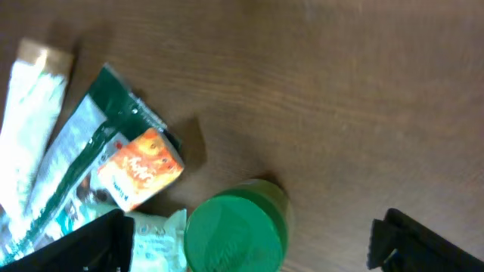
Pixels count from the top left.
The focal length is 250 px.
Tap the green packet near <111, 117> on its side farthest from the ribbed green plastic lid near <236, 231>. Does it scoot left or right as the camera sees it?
right
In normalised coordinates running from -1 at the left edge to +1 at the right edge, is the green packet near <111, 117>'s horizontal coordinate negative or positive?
negative
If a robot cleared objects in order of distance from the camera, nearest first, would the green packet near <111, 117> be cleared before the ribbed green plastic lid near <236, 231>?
no
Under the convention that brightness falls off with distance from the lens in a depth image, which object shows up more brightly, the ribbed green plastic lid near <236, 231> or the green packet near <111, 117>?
the ribbed green plastic lid
